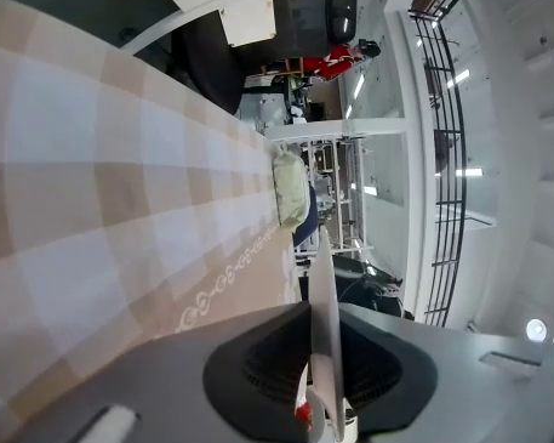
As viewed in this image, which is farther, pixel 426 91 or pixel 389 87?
pixel 389 87

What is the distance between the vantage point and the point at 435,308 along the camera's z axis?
2.892m

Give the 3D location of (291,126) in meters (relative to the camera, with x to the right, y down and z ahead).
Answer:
(0.174, -1.383, 2.499)

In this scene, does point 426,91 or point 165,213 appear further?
point 426,91

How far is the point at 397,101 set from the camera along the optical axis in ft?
7.293

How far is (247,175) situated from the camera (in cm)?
25.1

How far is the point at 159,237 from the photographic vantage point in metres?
0.107

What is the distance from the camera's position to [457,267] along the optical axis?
2.558 meters

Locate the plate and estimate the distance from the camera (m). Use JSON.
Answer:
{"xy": [326, 297], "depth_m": 0.093}

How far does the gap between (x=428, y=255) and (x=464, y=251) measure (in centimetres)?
110.8

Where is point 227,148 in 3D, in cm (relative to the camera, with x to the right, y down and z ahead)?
(-5.6, -7.9, 19.6)

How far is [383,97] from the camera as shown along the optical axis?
8.780 ft

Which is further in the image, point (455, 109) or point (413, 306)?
point (413, 306)

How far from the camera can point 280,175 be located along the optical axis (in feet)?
1.213

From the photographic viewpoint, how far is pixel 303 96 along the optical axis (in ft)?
14.785

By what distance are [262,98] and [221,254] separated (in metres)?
3.294

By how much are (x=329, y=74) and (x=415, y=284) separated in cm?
365.6

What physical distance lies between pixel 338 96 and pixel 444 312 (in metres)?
6.279
